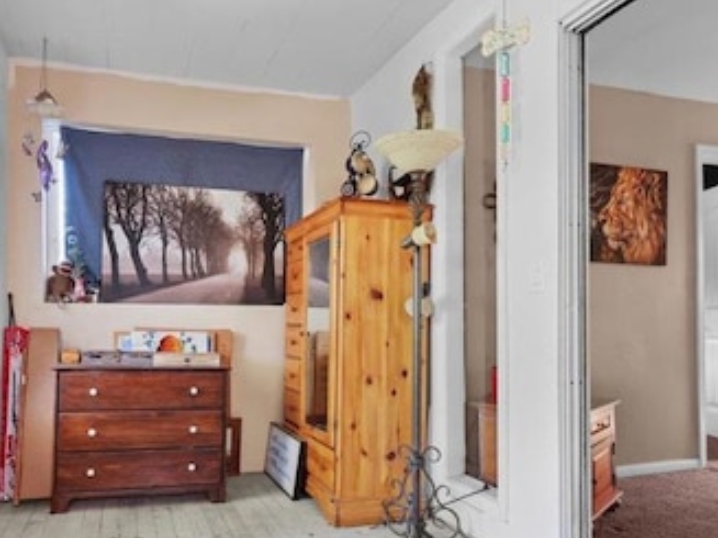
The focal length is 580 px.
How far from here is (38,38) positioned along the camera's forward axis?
9.98ft

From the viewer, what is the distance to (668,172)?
13.9ft

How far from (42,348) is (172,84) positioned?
180 centimetres

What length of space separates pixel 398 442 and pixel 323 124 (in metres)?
2.17

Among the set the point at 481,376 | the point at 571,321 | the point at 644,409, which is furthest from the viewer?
the point at 644,409

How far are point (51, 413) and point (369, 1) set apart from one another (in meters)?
2.68

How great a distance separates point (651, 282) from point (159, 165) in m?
3.24

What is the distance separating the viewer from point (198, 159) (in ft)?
12.0

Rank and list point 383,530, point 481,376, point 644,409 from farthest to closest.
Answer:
point 644,409 > point 481,376 > point 383,530

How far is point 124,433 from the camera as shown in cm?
282

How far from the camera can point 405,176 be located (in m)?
3.23

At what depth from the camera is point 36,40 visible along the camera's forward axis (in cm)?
306

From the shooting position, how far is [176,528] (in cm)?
259

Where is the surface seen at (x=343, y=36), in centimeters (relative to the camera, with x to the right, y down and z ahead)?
(-11, -123, 326)

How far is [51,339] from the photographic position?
3.03 meters

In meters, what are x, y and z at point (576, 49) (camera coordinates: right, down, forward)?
(0.78, -0.79, 2.37)

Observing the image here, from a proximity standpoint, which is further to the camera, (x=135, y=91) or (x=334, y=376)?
(x=135, y=91)

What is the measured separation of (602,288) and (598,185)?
65 cm

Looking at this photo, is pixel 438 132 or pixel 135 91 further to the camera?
pixel 135 91

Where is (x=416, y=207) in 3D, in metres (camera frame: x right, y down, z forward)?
(0.24, -0.27, 2.80)

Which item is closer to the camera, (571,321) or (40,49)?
(571,321)

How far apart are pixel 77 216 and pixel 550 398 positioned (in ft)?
9.02

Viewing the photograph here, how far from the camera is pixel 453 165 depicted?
3097mm
